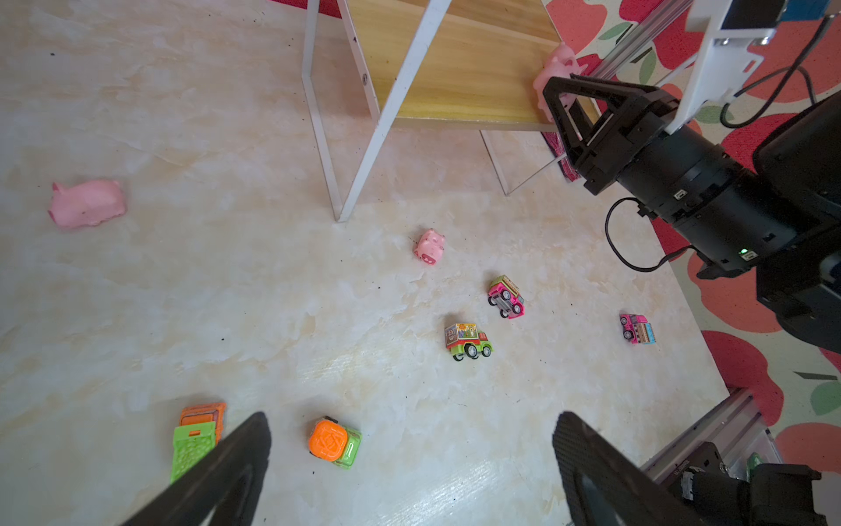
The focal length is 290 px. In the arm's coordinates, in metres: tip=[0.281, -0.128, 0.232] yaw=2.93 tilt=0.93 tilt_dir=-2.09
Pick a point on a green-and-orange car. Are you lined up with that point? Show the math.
Green-and-orange car: pixel (465, 340)
Spot straight below the gripper: (324, 404)
Error right in the image ≈ 0.148 m
Error up in the image ≈ 0.060 m
Image right, in the arm's axes = (cos(yaw), sin(yaw)) = (cos(2.93), sin(2.93)) = (-0.978, 0.210)
Image up, in the arm's axes = (-sin(yaw), cos(yaw)) = (-0.210, -0.978)
Move = error right × image right + error up × image up = 0.148 × (-0.978, 0.210) + 0.060 × (-0.210, -0.978) = (-0.157, -0.028) m
Goal = tip + move = (0.281, -0.128) + (-0.157, -0.028) = (0.124, -0.156) m
Length of the move = √((-0.157)² + (-0.028)²) = 0.159 m
Lined up (within 0.02 m)? 0.159 ≥ 0.02, so no
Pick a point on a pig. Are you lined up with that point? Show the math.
Pig: pixel (89, 203)
Spot straight below the gripper: (324, 404)
Error right in the image ≈ -0.206 m
Error up in the image ≈ 0.144 m
Image right, in the arm's axes = (cos(yaw), sin(yaw)) = (cos(2.93), sin(2.93)) = (-0.978, 0.210)
Image up, in the arm's axes = (-sin(yaw), cos(yaw)) = (-0.210, -0.978)
Move = error right × image right + error up × image up = -0.206 × (-0.978, 0.210) + 0.144 × (-0.210, -0.978) = (0.171, -0.184) m
Goal = tip + move = (0.281, -0.128) + (0.171, -0.184) = (0.452, -0.312) m
Length of the move = √(0.171² + (-0.184)²) = 0.251 m
Lined up (within 0.02 m)? 0.251 ≥ 0.02, so no
